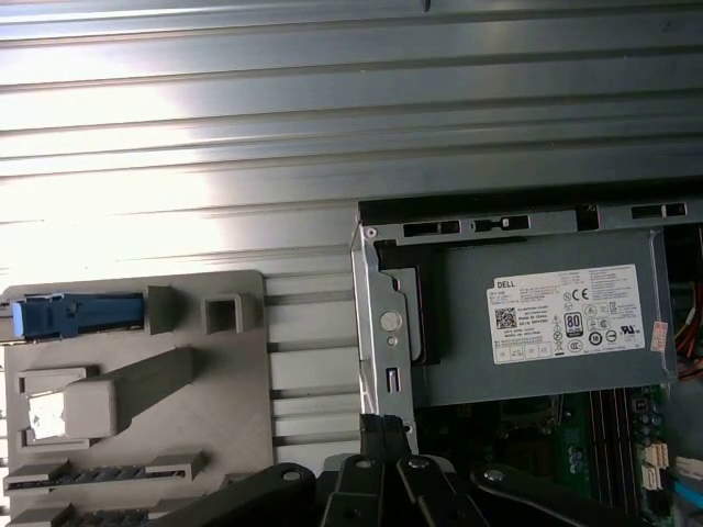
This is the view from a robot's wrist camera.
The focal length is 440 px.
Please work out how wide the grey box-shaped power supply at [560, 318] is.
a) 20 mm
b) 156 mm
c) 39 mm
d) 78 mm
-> d
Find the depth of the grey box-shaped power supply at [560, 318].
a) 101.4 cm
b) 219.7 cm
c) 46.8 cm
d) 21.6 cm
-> d
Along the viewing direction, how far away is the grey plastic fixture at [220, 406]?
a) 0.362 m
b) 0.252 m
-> a
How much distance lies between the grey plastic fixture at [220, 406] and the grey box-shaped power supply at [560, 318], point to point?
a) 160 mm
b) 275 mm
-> b
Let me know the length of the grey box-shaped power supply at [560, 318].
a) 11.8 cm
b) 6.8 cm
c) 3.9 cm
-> a
